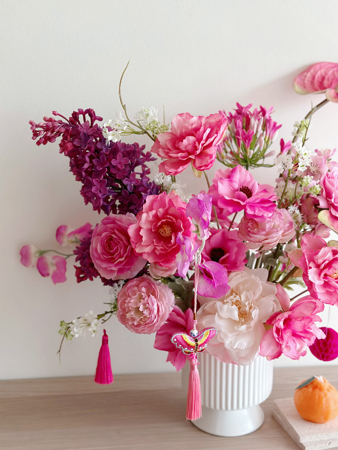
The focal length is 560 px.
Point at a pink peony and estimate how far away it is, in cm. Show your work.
Location: (239, 316)
Edges: (220, 360), (260, 269)
Size in pixels = sqrt((260 - 220)**2 + (360 - 269)**2) = 99 px
Real size ~ 13.2 cm
Depth = focal length * real size / size in pixels = 560 * 13.2 / 99 = 74.7 cm
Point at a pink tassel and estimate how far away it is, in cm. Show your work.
Location: (193, 392)
Edges: (193, 420), (195, 353)
Size in pixels = sqrt((195 - 193)**2 + (420 - 353)**2) = 67 px
Real size ~ 9.0 cm
Depth = focal length * real size / size in pixels = 560 * 9.0 / 67 = 75.2 cm
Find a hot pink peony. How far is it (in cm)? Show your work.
Location: (160, 228)
Edges: (150, 262), (172, 192)
Size in pixels = sqrt((172 - 150)**2 + (262 - 192)**2) = 73 px
Real size ~ 9.2 cm
Depth = focal length * real size / size in pixels = 560 * 9.2 / 73 = 70.6 cm
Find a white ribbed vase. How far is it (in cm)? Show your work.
Location: (231, 394)
Edges: (210, 432), (258, 356)
Size in pixels = sqrt((258 - 210)**2 + (432 - 356)**2) = 90 px
Real size ~ 13.7 cm
Depth = focal length * real size / size in pixels = 560 * 13.7 / 90 = 85.2 cm
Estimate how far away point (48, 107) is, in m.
0.95
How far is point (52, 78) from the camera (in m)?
0.95
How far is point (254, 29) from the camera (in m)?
0.96
